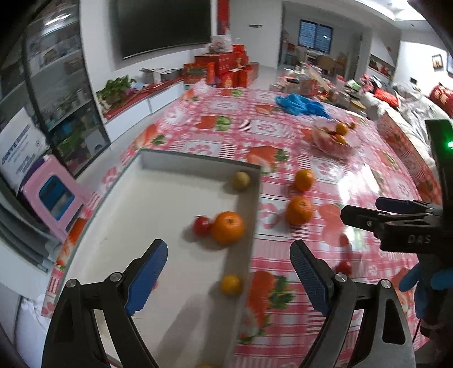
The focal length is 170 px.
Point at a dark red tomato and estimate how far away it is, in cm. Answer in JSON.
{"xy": [202, 225], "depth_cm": 19.5}
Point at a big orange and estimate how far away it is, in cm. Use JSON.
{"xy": [228, 228], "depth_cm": 18.6}
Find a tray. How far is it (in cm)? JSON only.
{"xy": [187, 323], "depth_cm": 13.9}
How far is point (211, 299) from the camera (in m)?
0.159
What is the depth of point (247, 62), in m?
2.470
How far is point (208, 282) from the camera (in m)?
0.172
